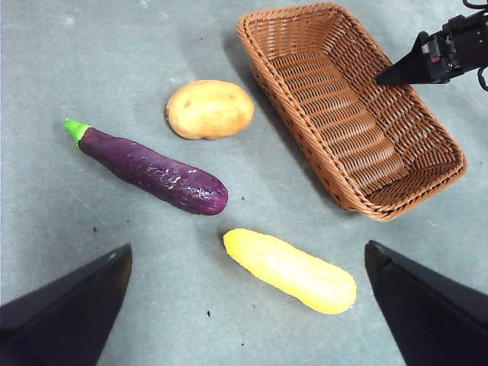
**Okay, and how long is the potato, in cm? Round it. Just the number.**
10

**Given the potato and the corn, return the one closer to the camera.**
corn

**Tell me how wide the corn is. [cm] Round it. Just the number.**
4

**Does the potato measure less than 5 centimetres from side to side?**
nope

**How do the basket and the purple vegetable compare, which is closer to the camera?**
purple vegetable

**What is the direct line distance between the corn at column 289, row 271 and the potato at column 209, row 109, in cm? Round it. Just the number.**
18

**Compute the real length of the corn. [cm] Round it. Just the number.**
13

